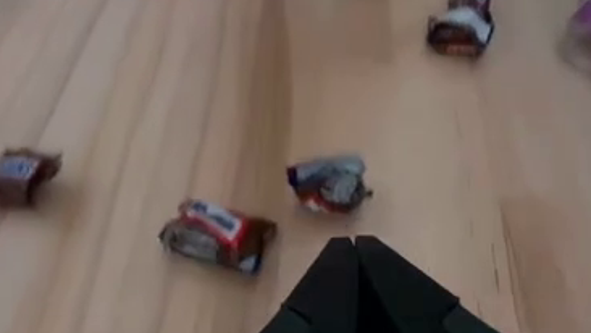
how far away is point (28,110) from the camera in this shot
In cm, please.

Point (28,110) lies at roughly 31.6 cm from the camera.

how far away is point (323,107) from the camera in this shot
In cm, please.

Point (323,107) lies at roughly 31.1 cm from the camera.

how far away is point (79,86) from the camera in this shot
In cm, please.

Point (79,86) lies at roughly 32.9 cm from the camera.

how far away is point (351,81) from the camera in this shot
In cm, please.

Point (351,81) lies at roughly 32.4 cm from the camera.

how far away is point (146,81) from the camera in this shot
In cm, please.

Point (146,81) lies at roughly 32.9 cm from the camera.

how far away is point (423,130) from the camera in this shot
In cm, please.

Point (423,130) lies at roughly 29.8 cm from the camera.

